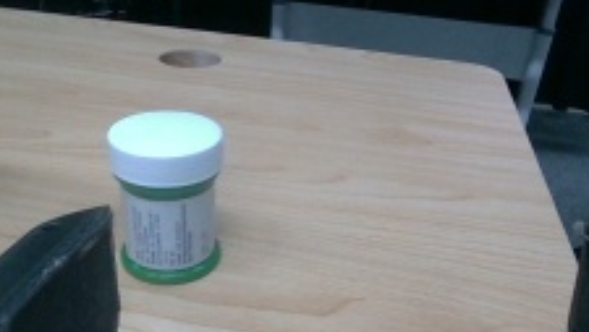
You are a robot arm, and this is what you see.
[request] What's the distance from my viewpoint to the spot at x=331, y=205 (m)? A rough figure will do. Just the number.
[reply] 0.28
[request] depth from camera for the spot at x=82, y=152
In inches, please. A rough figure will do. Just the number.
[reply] 12
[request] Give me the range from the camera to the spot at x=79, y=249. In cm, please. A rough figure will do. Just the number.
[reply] 8
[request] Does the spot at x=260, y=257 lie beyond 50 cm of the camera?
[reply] no
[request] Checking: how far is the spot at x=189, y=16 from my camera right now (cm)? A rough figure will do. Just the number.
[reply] 141
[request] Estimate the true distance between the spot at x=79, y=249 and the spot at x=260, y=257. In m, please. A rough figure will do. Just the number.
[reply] 0.16
